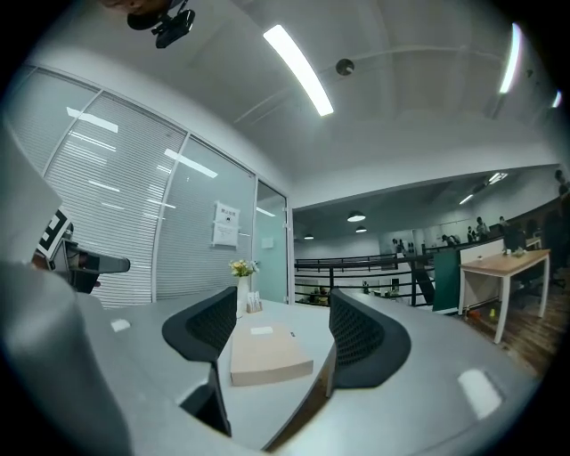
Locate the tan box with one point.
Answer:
(265, 354)

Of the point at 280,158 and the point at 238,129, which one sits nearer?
the point at 238,129

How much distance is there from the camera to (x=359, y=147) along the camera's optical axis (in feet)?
7.14

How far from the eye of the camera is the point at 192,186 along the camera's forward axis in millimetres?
1164

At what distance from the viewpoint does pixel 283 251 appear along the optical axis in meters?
2.37

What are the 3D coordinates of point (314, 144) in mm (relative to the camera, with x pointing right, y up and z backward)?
(696, 1782, -2701)

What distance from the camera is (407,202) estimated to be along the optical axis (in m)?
4.20

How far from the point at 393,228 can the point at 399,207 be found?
0.86 m

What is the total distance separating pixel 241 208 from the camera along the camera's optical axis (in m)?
1.66

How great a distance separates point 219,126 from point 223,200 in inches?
41.27

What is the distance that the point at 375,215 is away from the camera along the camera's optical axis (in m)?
4.82

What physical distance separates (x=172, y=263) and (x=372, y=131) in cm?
359.0

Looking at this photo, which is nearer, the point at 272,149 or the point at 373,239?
the point at 272,149

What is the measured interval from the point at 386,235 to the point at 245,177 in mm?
6037

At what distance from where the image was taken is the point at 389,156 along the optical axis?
1.84m

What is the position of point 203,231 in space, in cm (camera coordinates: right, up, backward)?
(-78.4, -6.0, -121.4)

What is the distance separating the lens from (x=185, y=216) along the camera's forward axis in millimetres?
1081

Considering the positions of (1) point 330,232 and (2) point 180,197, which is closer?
(2) point 180,197
